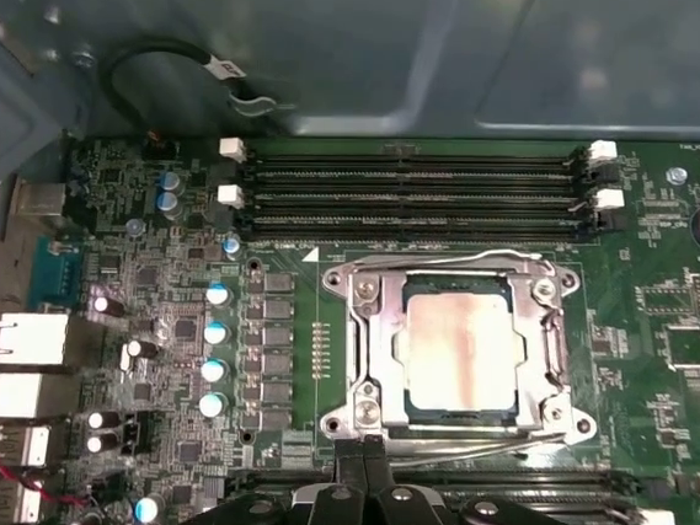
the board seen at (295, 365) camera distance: 7.3 inches.
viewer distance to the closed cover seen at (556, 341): 7.4 inches.
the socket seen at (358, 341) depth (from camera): 7.3 inches.
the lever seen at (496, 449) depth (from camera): 7.1 inches.
